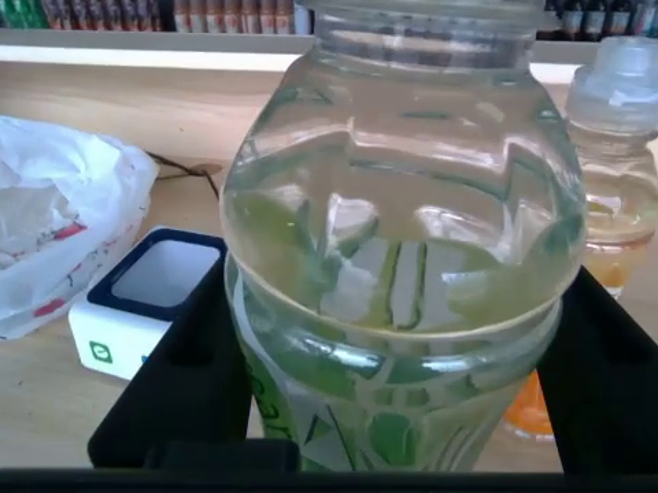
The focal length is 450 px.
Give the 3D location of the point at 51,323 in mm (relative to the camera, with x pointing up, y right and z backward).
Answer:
(-66, -236, -397)

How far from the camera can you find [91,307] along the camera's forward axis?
32.4 cm

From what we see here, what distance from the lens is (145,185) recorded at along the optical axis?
1.623 ft

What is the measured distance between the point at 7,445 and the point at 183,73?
19.19 inches

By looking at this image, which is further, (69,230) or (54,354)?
(69,230)

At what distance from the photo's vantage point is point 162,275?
1.131ft

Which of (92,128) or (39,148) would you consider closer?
(39,148)

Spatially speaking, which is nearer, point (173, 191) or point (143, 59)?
point (143, 59)

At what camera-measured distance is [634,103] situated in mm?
156

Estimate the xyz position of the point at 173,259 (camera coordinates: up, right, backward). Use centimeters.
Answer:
(-1.0, -12.1, -35.8)

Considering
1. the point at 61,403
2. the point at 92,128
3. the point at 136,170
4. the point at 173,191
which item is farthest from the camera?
the point at 92,128

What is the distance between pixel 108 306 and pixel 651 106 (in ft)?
1.092

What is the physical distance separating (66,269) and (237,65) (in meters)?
0.267

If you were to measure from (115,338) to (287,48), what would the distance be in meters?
0.343

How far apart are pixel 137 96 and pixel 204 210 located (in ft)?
0.804

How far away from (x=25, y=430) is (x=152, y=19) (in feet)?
5.955

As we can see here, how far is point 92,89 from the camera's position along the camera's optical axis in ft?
2.252

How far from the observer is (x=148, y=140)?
0.706 meters

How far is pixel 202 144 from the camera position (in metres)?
0.684

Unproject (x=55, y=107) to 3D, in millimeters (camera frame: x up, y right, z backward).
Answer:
(217, -425, -725)

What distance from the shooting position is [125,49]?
20.68 inches

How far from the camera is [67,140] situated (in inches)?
21.47

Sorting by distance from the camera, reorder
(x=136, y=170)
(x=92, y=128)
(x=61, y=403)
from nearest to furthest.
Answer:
(x=61, y=403), (x=136, y=170), (x=92, y=128)
